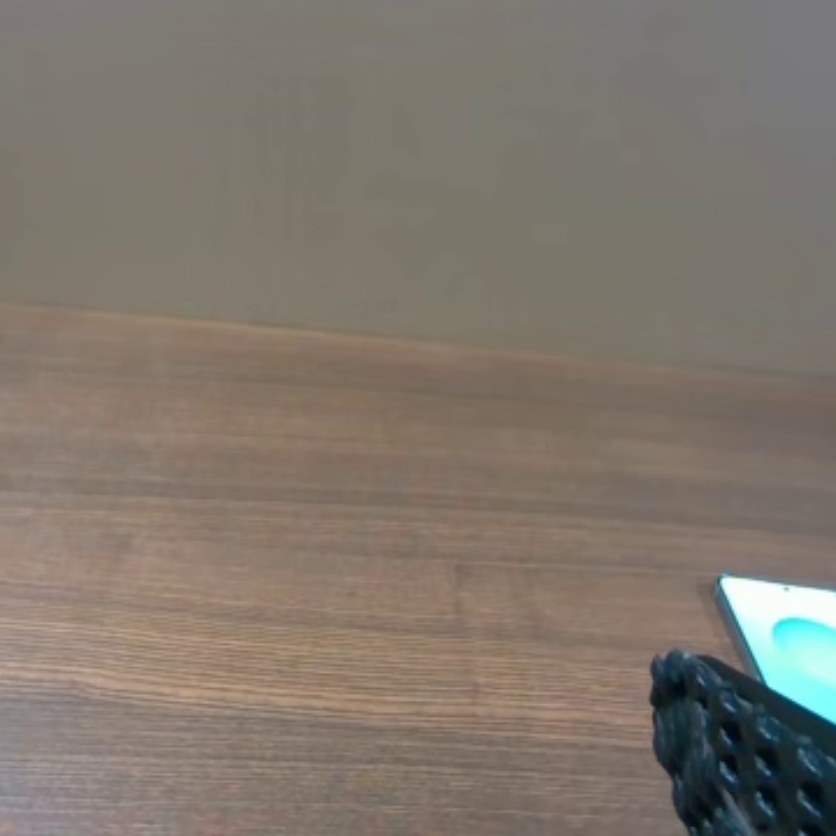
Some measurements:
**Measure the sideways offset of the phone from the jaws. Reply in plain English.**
It comes to 0.226 meters right.

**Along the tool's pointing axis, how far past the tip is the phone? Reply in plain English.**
It's 0.187 meters.

